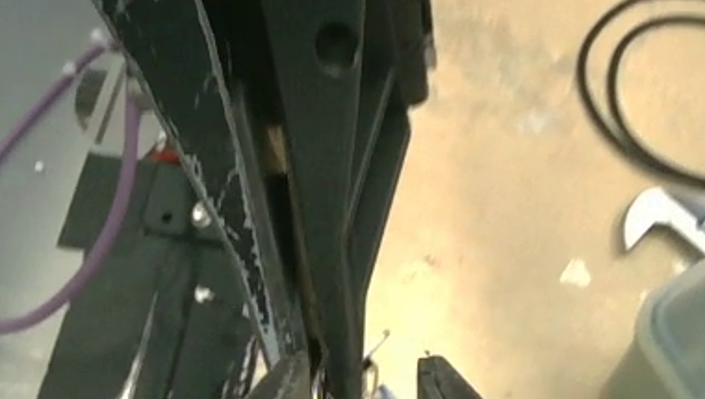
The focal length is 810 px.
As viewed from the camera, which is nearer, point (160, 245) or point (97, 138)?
point (160, 245)

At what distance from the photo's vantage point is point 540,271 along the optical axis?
488 mm

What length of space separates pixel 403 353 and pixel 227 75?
0.335 meters

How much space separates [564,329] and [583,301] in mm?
22

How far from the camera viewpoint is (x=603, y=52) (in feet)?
1.853

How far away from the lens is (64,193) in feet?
1.636

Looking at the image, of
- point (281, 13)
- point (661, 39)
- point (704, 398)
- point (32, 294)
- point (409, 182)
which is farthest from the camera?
point (661, 39)

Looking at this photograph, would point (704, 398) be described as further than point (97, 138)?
No

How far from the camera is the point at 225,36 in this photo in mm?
153

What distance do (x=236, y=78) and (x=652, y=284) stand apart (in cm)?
39.4

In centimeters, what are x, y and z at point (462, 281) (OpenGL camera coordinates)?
(6.7, -4.9, -48.4)

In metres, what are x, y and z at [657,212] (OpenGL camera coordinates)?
(0.189, -0.008, -0.492)

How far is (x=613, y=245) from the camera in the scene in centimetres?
49.7

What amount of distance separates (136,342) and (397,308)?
0.151m

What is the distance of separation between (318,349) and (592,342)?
1.092ft

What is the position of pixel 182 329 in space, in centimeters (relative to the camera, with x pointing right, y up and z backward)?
(-9.7, -7.4, -46.4)

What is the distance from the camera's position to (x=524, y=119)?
21.19 inches

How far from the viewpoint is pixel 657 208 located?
19.44 inches

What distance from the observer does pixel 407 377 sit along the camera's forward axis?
45.7cm

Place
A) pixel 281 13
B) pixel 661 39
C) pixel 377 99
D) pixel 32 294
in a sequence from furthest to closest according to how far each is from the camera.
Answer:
pixel 661 39 > pixel 32 294 > pixel 377 99 > pixel 281 13

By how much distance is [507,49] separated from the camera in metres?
0.566

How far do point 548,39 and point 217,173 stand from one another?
45.9cm
